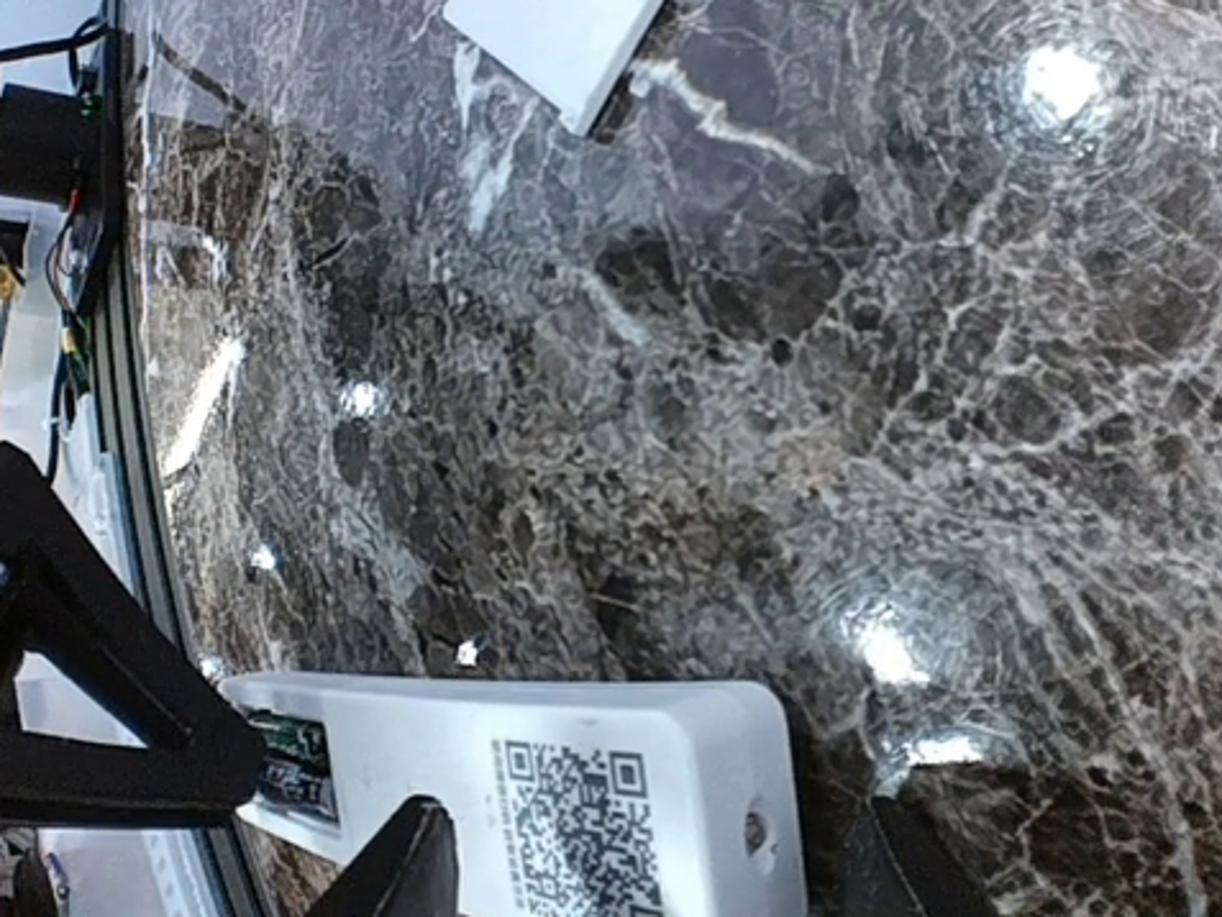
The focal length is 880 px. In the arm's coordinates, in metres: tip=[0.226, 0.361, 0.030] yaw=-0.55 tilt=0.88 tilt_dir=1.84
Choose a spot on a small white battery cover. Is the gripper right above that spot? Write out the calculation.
Small white battery cover: at (552, 24)
Where the gripper would land: (653, 842)
Offset right in the image ≈ -0.039 m
Offset up in the image ≈ 0.123 m
Image right, in the arm's axes = (cos(yaw), sin(yaw)) = (cos(-0.55), sin(-0.55)) = (0.853, -0.523)
Image up, in the arm's axes = (-sin(yaw), cos(yaw)) = (0.523, 0.853)
Move = offset right × image right + offset up × image up = -0.039 × (0.853, -0.523) + 0.123 × (0.523, 0.853) = (0.031, 0.125) m
New position = tip + move = (0.226, 0.361) + (0.031, 0.125) = (0.257, 0.486) m
Length of the move = √(0.031² + 0.125²) = 0.129 m
Lined up (within 0.02 m)? 0.129 ≥ 0.02, so no
